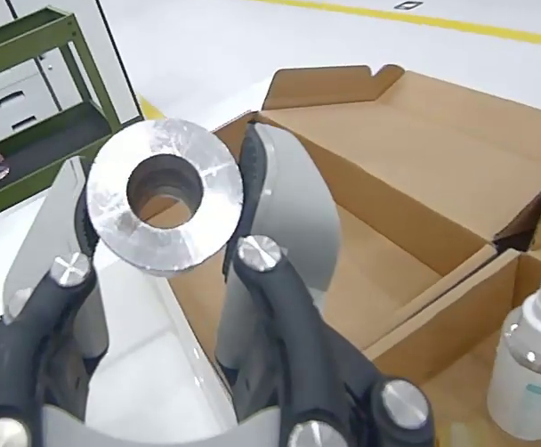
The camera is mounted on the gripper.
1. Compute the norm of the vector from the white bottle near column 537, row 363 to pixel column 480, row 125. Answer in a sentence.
I get 14.7 in.
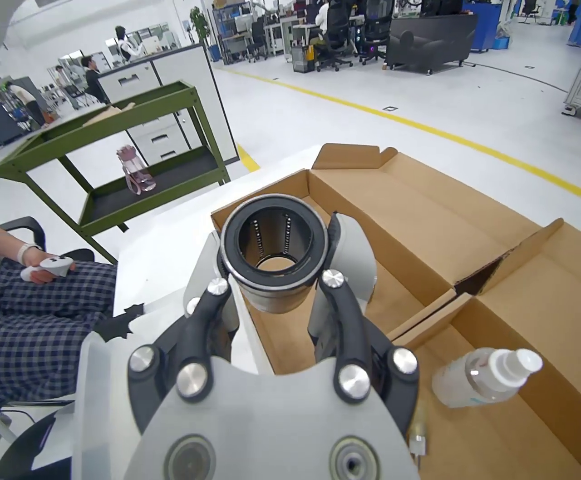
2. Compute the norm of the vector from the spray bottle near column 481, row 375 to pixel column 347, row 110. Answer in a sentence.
I get 105.8 in.
